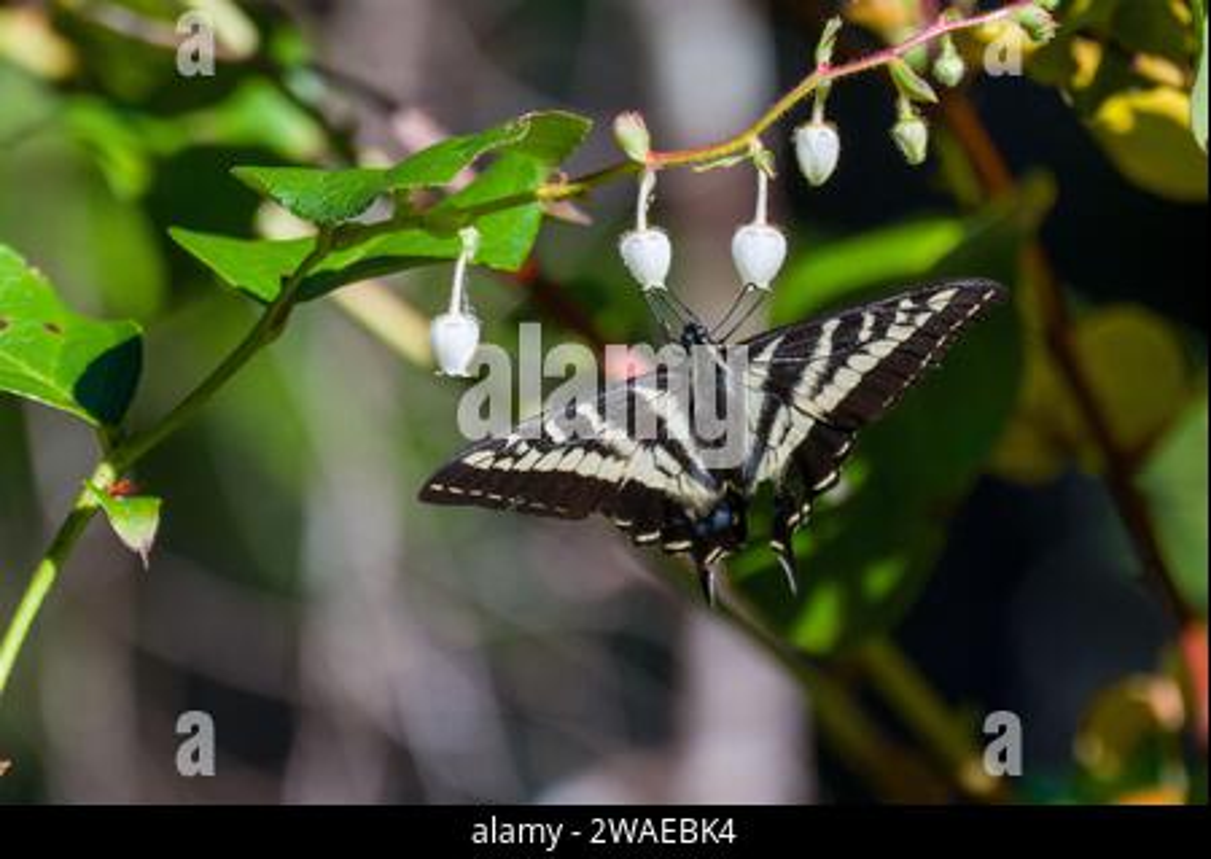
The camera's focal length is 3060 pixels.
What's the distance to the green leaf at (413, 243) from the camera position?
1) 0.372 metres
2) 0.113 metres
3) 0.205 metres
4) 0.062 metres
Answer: 1
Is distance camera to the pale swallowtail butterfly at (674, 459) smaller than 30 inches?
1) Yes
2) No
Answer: 1
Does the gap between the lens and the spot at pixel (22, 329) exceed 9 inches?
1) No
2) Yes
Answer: 2
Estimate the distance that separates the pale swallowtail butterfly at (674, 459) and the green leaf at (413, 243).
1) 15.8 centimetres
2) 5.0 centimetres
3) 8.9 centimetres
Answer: 3
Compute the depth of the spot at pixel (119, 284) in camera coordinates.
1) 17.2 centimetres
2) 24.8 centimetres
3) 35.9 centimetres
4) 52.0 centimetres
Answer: 4
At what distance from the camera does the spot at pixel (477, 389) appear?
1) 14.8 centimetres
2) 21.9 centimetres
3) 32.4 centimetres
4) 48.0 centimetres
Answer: 4
